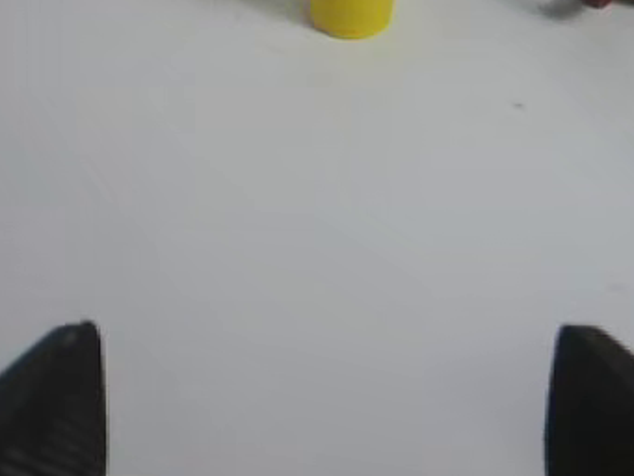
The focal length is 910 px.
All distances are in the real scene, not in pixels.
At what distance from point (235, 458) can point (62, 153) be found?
17.4 cm

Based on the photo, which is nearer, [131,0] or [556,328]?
[556,328]

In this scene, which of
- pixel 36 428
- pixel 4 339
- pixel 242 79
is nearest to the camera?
pixel 36 428

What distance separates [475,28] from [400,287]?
0.561ft

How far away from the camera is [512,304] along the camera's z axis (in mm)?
393

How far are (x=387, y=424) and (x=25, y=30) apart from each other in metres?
0.287

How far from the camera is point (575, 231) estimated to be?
1.361ft

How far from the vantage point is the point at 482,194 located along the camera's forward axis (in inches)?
16.74

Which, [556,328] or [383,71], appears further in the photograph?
[383,71]

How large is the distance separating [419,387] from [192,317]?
97mm

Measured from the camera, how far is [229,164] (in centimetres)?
43.3

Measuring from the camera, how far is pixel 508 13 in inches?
19.57

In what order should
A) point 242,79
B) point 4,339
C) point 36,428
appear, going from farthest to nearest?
point 242,79 > point 4,339 > point 36,428

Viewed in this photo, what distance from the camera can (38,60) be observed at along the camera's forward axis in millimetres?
471

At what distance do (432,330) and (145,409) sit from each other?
12.0 centimetres

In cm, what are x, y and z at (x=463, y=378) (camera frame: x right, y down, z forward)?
(5.8, 5.5, 37.4)

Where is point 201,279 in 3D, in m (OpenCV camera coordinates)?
(-0.050, 0.018, 0.398)

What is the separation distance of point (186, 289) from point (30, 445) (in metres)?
0.300

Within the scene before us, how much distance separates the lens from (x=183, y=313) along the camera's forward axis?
1.274 feet

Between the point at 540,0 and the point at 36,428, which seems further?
the point at 540,0

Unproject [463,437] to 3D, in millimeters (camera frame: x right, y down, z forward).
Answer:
(56, 75, 360)

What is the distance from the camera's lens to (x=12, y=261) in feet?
1.317

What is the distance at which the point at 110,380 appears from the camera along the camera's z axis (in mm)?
371
